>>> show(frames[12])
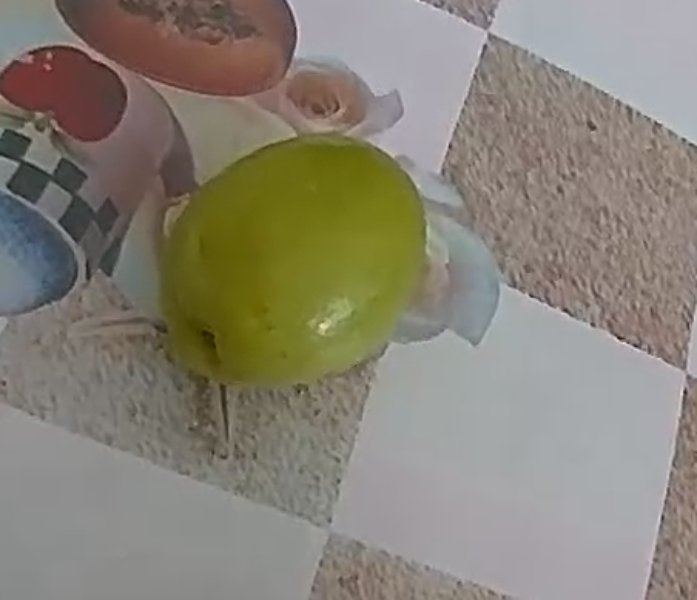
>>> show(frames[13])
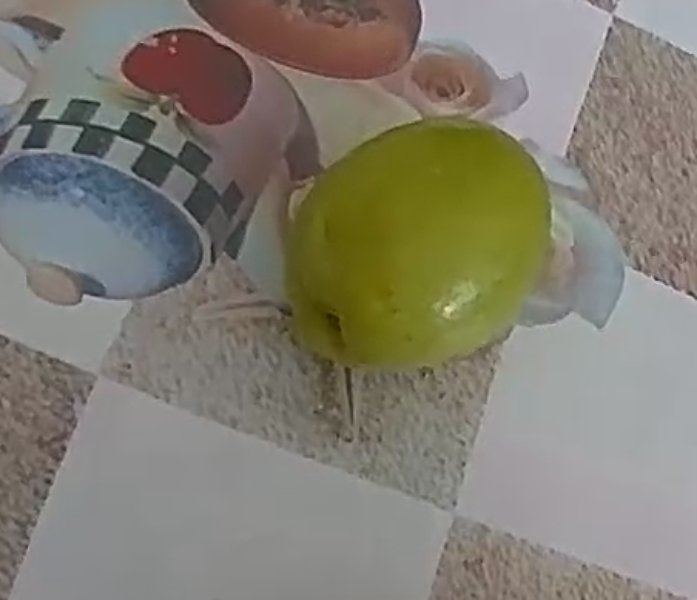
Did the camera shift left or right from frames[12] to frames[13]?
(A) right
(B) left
(B) left
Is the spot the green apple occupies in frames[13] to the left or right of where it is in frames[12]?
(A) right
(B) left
(A) right
